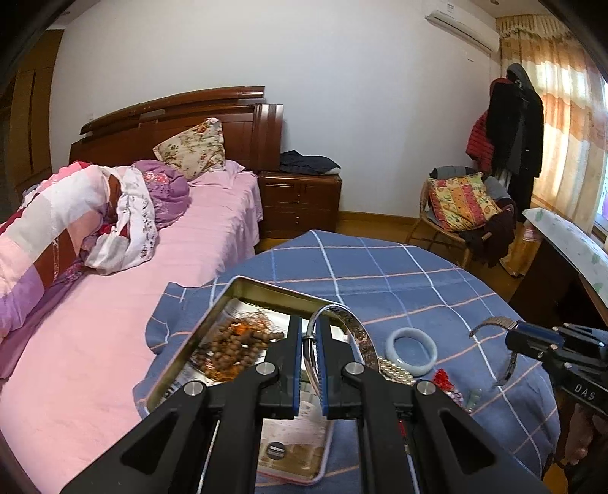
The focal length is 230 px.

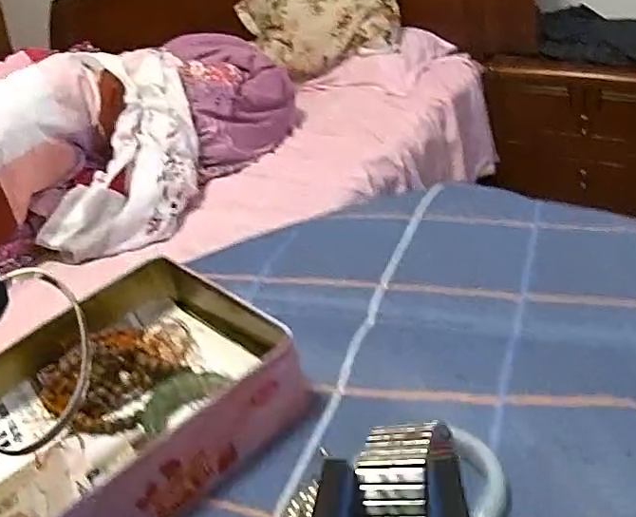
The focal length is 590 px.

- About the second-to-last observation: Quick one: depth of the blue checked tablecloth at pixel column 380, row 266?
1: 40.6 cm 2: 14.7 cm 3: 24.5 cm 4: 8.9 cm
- 1
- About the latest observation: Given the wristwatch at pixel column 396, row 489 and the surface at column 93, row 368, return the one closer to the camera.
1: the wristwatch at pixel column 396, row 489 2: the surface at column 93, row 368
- 1
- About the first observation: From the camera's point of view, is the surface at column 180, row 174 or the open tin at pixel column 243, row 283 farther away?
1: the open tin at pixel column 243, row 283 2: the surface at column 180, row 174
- 2
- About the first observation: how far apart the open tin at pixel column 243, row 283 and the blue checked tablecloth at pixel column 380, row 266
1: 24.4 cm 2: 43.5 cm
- 1
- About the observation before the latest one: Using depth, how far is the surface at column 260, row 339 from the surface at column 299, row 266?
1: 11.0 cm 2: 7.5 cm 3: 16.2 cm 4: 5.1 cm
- 3
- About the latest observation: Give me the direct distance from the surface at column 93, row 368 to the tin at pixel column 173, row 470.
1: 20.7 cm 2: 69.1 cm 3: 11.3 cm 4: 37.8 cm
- 3
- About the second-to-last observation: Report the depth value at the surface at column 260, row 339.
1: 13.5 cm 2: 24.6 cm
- 2
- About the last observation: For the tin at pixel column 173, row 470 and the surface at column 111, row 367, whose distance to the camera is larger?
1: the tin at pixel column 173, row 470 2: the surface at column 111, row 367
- 2
